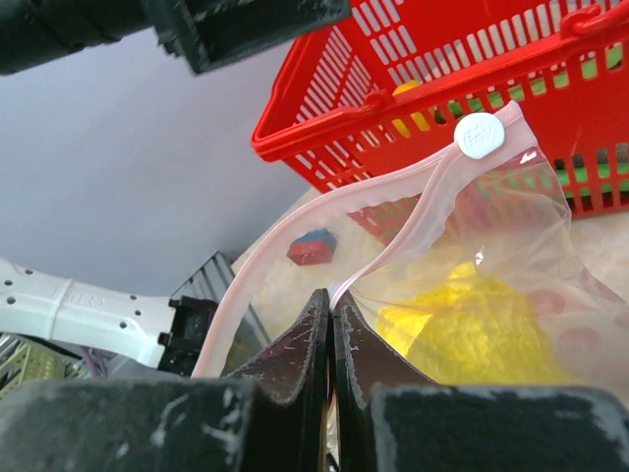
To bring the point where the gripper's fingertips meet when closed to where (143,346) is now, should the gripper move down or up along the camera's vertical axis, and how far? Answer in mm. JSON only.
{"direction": "down", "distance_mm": 95}

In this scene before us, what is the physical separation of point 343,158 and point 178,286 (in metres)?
0.531

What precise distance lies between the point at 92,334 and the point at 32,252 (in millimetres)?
332

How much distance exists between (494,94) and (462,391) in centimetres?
32.7

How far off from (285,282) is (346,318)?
0.550m

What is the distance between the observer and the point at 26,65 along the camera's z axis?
258mm

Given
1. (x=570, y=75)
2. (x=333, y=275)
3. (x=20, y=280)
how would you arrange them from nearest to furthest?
(x=570, y=75) < (x=20, y=280) < (x=333, y=275)

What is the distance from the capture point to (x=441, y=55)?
0.592 metres

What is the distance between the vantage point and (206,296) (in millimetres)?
758

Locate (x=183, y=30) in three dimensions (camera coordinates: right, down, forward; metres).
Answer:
(-0.061, -0.096, 0.204)

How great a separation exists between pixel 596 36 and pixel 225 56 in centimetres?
22.5

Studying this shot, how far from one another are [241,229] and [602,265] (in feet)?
1.995

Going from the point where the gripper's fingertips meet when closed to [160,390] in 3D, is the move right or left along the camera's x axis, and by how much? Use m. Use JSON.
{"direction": "left", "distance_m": 0.019}

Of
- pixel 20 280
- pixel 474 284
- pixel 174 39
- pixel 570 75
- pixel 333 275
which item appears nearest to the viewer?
pixel 474 284

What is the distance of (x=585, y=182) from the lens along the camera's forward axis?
377 millimetres

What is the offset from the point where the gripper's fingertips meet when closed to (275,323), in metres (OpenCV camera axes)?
(-0.062, 0.104, 0.469)

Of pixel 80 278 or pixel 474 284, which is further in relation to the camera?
pixel 80 278

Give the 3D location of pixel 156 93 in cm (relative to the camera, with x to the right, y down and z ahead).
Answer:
(-24.1, -21.8, 66.9)

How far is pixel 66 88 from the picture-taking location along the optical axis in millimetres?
619

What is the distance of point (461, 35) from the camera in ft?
1.846

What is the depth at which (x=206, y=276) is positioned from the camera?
79.6cm

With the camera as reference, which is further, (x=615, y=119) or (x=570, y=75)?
(x=615, y=119)

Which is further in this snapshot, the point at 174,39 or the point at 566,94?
the point at 566,94

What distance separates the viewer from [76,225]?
2.311 ft

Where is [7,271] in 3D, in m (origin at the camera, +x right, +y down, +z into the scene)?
(-0.298, 0.035, 0.432)

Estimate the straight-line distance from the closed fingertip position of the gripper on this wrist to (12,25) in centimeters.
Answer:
22.9

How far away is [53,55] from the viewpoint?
0.254 meters
